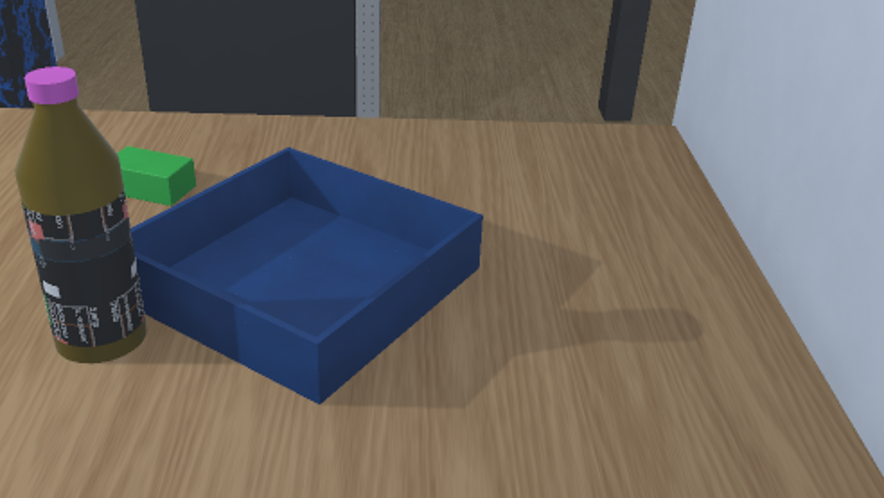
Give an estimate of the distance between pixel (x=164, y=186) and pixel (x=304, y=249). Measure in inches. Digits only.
6.1
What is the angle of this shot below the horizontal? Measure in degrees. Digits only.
32
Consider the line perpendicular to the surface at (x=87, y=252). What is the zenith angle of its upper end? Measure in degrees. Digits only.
90
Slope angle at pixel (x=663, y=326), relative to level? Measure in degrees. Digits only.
0
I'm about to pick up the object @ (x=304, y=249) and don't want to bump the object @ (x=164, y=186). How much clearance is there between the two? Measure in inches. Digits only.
2.9
